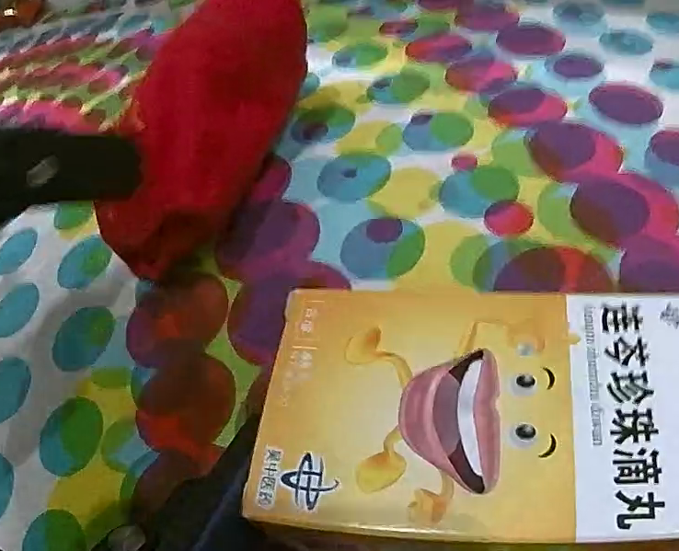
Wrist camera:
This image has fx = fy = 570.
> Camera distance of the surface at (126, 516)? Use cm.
13.0 centimetres.
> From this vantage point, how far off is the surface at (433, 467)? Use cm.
8.9 centimetres.
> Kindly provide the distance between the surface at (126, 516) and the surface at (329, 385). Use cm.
7.4 centimetres.
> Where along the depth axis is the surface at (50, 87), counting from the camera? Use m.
0.299 metres.
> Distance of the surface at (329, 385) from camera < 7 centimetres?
No.
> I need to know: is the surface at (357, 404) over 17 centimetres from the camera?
No.
